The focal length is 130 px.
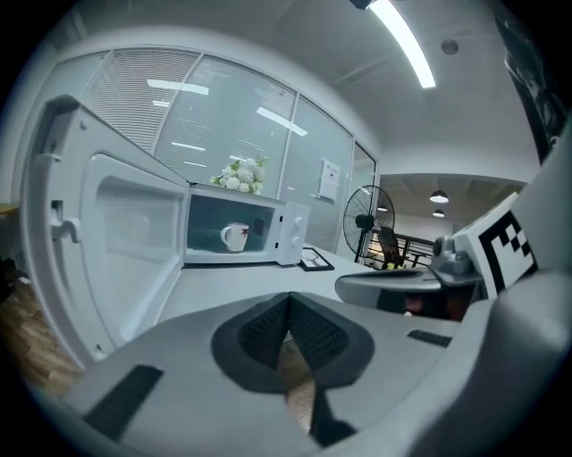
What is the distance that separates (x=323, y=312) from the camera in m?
0.069

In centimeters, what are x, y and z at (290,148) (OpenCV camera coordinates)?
(3.2, -79.8, 123.3)

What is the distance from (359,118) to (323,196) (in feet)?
5.826

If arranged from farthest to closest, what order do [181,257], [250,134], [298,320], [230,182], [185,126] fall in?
[250,134], [185,126], [230,182], [181,257], [298,320]

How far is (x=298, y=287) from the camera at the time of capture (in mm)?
383

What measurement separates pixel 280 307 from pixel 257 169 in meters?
0.439

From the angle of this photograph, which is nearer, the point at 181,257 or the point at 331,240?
the point at 181,257

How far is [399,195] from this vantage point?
3.055 meters

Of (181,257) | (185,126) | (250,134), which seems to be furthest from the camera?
(250,134)

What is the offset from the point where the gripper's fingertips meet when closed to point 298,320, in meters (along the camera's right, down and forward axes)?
(0.000, 0.014, -0.024)

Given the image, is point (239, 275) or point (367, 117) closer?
point (239, 275)

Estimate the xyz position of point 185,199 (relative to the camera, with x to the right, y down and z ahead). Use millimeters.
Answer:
(-258, -73, 292)

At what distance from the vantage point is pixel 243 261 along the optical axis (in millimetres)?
449

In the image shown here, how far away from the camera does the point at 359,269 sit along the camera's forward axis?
63.2cm

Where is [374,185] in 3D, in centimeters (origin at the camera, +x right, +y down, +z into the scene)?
(172.8, -84.7, 231.0)

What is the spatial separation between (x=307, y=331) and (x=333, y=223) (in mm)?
1809

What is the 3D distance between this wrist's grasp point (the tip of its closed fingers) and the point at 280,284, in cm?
30.0

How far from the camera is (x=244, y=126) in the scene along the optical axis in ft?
3.174

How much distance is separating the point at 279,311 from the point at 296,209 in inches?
17.02

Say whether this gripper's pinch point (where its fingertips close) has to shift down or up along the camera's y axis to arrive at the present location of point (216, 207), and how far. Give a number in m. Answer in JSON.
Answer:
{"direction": "up", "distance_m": 0.118}

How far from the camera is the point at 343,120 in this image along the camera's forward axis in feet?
5.218

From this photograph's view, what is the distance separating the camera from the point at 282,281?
0.404m

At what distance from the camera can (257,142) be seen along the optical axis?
1059mm

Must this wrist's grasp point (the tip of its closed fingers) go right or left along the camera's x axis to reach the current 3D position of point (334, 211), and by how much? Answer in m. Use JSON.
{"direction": "right", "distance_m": 0.632}

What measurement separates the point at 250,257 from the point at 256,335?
42.0 cm

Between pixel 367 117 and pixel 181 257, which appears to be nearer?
pixel 181 257
